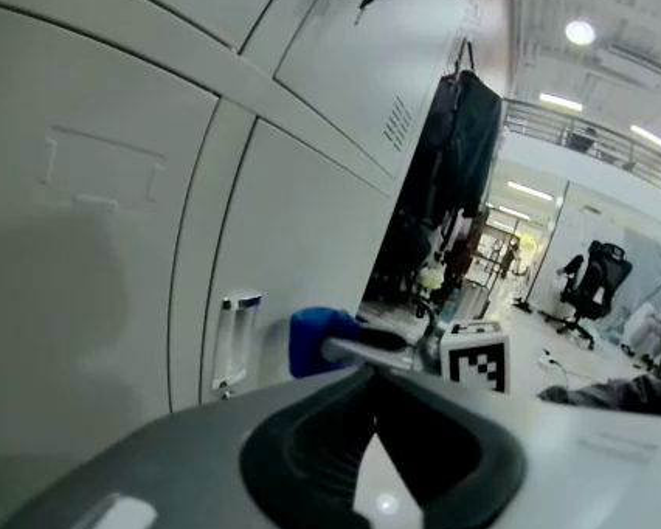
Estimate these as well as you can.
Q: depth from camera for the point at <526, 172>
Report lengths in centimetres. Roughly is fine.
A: About 266 cm from the camera.
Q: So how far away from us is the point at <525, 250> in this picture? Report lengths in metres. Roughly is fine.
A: It's about 2.77 m away.
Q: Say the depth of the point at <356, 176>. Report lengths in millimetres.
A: Close to 274 mm.
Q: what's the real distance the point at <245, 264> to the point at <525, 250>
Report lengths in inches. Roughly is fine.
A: My estimate is 155 in.
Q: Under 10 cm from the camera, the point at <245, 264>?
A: No.
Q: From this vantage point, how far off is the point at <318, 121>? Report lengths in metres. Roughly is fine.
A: 0.20 m or so.
